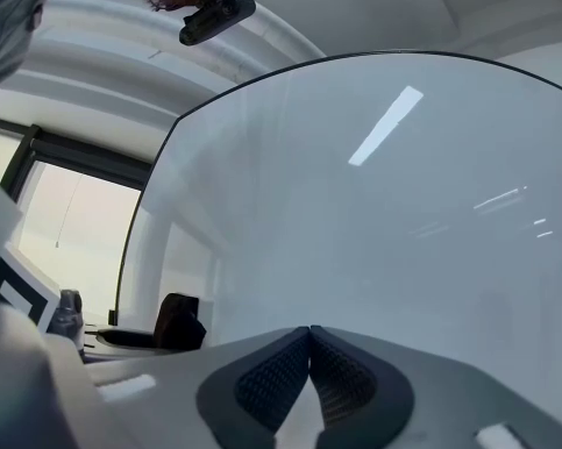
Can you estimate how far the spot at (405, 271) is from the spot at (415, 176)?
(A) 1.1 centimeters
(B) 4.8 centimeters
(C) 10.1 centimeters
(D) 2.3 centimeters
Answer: C
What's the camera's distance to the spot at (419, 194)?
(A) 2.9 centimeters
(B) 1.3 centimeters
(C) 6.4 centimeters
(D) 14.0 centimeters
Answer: D
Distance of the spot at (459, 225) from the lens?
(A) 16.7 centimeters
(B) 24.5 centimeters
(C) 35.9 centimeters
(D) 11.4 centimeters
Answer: D
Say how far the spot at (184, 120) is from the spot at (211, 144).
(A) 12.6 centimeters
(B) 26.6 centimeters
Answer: B
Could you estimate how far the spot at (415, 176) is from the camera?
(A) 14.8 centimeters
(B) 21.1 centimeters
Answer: A
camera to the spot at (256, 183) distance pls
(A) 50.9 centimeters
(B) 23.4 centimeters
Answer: B
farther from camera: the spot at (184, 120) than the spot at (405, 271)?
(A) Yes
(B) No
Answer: A
